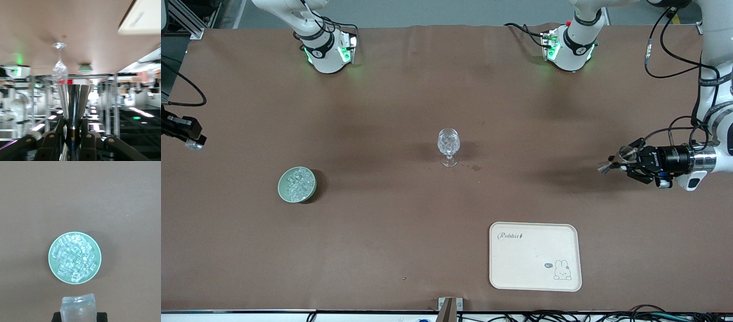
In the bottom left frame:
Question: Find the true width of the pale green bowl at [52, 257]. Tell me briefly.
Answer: The width of the pale green bowl at [52, 257] is 13.5 cm.

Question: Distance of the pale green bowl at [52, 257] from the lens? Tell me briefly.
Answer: Measured from the camera, the pale green bowl at [52, 257] is 55.0 cm away.

